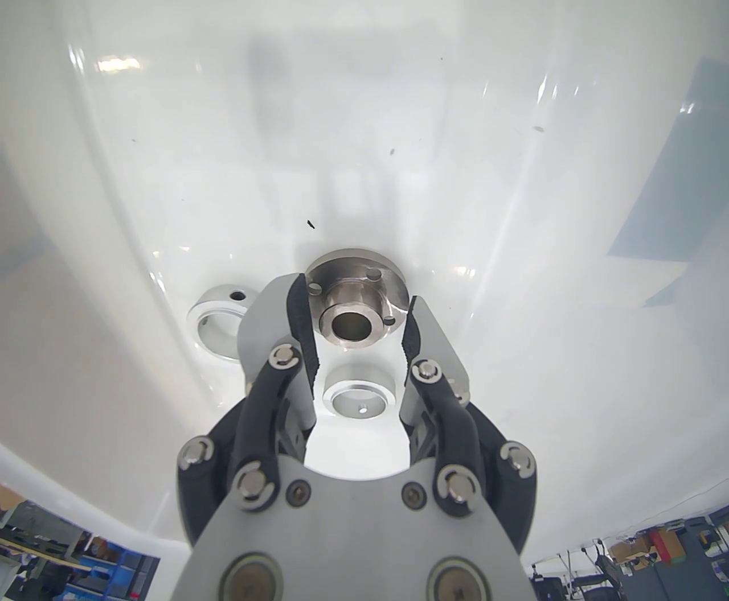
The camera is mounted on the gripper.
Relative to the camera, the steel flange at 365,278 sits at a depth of 124 millimeters.
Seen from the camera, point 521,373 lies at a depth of 176 millimeters.
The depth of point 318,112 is 96 millimeters.
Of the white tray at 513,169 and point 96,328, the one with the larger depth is point 96,328.
